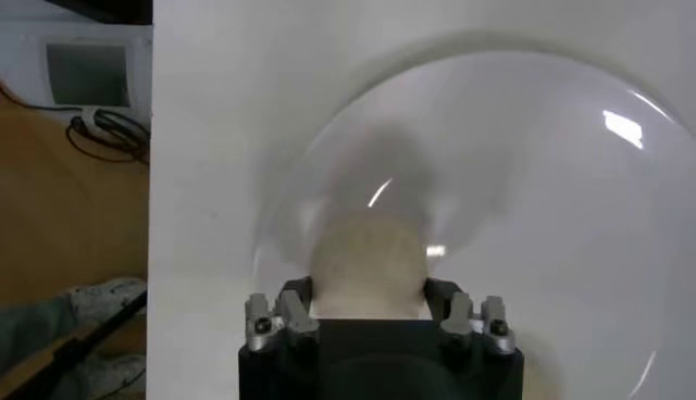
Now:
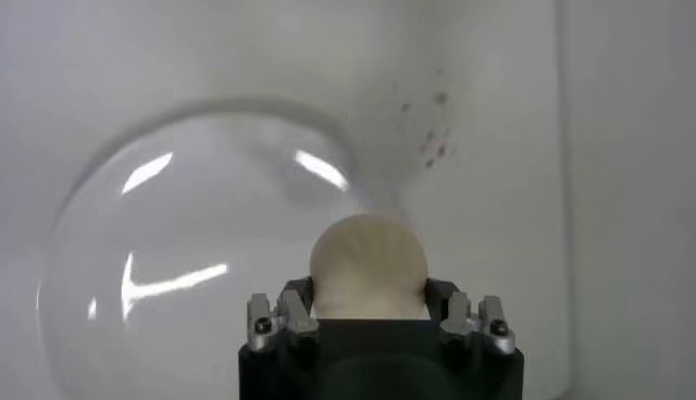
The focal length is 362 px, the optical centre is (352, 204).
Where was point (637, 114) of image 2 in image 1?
out of view
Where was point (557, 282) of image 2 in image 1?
out of view
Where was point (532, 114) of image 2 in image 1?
out of view
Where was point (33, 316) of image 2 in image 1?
[235, 295]
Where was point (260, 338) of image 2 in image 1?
on the gripper
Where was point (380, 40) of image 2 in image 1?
out of view
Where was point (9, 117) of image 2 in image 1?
[226, 54]
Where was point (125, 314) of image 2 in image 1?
hidden
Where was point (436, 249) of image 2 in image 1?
out of view
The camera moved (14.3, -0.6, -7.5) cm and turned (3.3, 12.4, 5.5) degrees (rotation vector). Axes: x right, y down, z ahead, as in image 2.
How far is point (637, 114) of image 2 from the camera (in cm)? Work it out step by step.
Same point in image 1: out of view, so can't triangulate
Depth ~ 32.7 cm
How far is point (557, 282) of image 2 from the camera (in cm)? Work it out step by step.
Same point in image 1: out of view, so can't triangulate
Depth ~ 41.3 cm
